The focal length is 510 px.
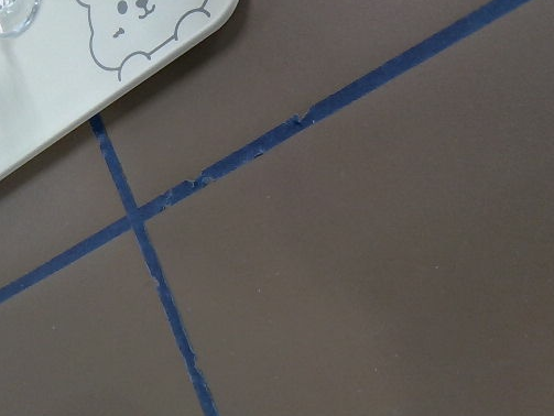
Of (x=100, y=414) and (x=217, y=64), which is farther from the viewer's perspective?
(x=100, y=414)

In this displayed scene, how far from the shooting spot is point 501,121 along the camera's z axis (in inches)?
10.03

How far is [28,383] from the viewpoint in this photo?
383mm

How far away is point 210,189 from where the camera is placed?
0.320 metres

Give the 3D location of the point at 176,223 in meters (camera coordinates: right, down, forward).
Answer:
(-0.065, 0.010, 0.330)

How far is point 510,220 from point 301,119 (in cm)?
12.5

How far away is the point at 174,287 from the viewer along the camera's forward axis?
1.088 ft

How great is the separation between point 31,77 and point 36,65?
0.010 meters

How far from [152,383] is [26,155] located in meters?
0.181

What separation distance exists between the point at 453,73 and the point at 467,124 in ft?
0.093

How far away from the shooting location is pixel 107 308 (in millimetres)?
353

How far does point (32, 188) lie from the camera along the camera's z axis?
14.88 inches

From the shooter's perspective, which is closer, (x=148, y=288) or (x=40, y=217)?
(x=148, y=288)

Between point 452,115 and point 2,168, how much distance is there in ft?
1.026

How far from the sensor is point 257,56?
1.003 ft

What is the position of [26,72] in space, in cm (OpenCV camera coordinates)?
(-18.6, -10.1, 37.7)

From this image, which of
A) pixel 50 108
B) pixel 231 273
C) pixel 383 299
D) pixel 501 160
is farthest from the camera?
pixel 50 108

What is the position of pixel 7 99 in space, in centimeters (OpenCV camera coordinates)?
(-20.5, -8.2, 38.5)

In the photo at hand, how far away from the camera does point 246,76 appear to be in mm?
309

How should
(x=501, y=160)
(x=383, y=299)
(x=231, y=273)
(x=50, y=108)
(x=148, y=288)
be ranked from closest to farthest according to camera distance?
(x=501, y=160) < (x=383, y=299) < (x=231, y=273) < (x=148, y=288) < (x=50, y=108)

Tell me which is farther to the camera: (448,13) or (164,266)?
(164,266)

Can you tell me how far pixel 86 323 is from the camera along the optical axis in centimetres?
36.0

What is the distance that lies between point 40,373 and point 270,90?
266mm
